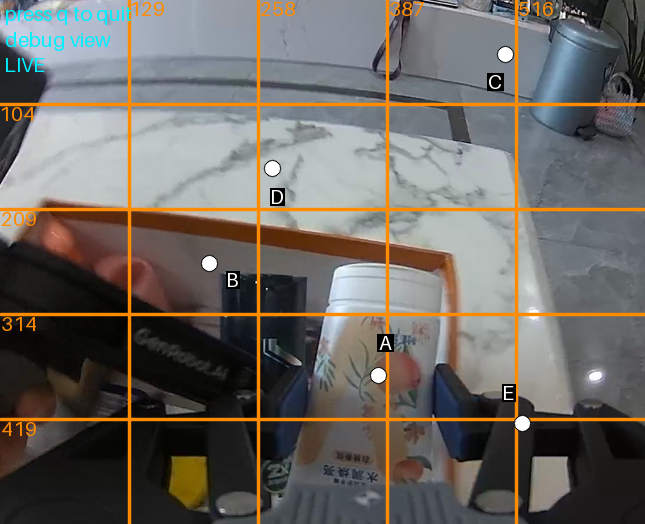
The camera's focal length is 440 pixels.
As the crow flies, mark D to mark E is 423 millimetres.
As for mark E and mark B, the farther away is mark B.
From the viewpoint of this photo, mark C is 1401 millimetres away.
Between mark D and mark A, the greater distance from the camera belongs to mark D.
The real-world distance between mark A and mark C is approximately 1644 millimetres.
